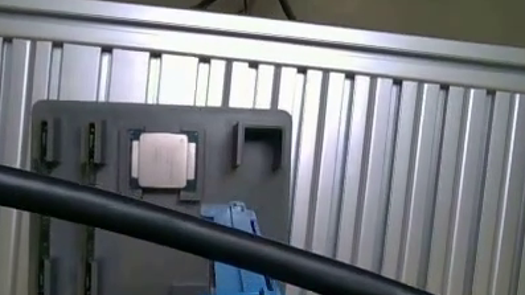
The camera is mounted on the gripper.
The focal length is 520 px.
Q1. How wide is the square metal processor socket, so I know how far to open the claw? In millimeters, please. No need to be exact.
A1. 48 mm

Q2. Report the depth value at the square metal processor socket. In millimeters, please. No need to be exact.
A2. 403 mm

